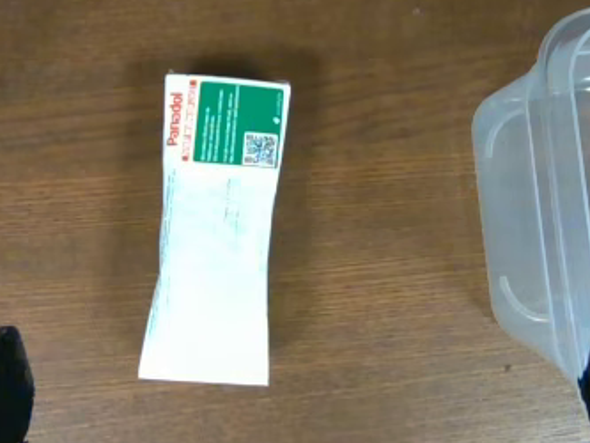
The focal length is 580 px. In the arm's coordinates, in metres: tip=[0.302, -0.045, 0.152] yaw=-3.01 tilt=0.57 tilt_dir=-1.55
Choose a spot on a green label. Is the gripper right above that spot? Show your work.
Green label: pixel (234, 124)
Spot straight below the gripper: (286, 269)
Gap right in the picture: about -0.023 m
Gap up in the picture: about 0.060 m
Picture right, in the arm's axes = (cos(yaw), sin(yaw)) = (cos(-3.01), sin(-3.01)) = (-0.991, -0.131)
Picture up, in the arm's axes = (-sin(yaw), cos(yaw)) = (0.131, -0.991)
Move = gap right * picture right + gap up * picture up = -0.023 * (-0.991, -0.131) + 0.060 * (0.131, -0.991) = (0.031, -0.056) m
Goal = tip + move = (0.302, -0.045) + (0.031, -0.056) = (0.333, -0.101) m
Length of the move = sqrt(0.031^2 + (-0.056)^2) = 0.064 m
Lined up (within 0.02 m)? 0.064 >= 0.02, so no
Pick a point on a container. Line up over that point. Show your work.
Container: pixel (507, 151)
Spot straight below the gripper: (286, 269)
Gap right in the picture: about 0.102 m
Gap up in the picture: about 0.054 m
Picture right, in the arm's axes = (cos(yaw), sin(yaw)) = (cos(-3.01), sin(-3.01)) = (-0.991, -0.131)
Picture up, in the arm's axes = (-sin(yaw), cos(yaw)) = (0.131, -0.991)
Move = gap right * picture right + gap up * picture up = 0.102 * (-0.991, -0.131) + 0.054 * (0.131, -0.991) = (-0.094, -0.067) m
Goal = tip + move = (0.302, -0.045) + (-0.094, -0.067) = (0.208, -0.112) m
Length of the move = sqrt((-0.094)^2 + (-0.067)^2) = 0.115 m
Already lined up (within 0.02 m)? 0.115 >= 0.02, so no
